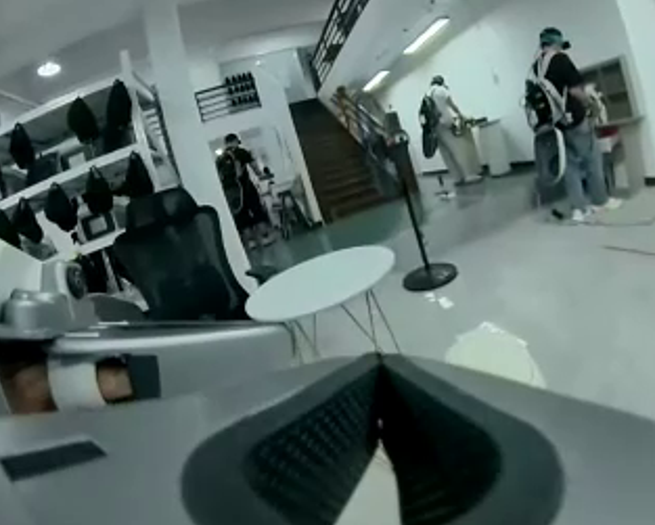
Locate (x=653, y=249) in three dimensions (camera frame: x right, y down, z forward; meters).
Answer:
(1.939, 0.027, 1.297)

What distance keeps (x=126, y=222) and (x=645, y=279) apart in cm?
261.3

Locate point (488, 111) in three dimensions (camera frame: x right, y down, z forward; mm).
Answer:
(2278, -2121, 3741)

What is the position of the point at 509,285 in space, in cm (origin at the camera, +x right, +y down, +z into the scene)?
(110.7, 17.8, 175.3)

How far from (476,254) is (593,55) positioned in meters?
2.386

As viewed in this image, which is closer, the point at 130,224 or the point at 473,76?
the point at 130,224

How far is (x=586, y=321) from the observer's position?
1177mm

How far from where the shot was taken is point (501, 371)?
2.280 ft

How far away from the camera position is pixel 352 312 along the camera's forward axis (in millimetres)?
2238

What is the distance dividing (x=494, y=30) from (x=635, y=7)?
1779 millimetres

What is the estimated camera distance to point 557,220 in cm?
228.4

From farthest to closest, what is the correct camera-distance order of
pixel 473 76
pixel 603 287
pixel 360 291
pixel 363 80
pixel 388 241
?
1. pixel 363 80
2. pixel 473 76
3. pixel 388 241
4. pixel 603 287
5. pixel 360 291

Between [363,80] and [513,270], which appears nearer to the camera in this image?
[513,270]

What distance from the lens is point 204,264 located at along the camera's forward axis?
1.575 m

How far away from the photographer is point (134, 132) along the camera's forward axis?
159.6 centimetres

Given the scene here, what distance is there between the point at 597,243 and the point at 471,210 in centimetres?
119.1

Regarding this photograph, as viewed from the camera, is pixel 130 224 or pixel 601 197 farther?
pixel 601 197

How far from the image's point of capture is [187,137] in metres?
2.117

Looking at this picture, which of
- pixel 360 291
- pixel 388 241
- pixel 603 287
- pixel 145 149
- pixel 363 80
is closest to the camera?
pixel 360 291

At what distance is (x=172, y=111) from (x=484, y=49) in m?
3.913

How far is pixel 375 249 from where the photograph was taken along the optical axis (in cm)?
112.7

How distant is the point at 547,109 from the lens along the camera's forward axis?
1.803 meters

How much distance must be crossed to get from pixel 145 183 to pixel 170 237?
15.52 inches
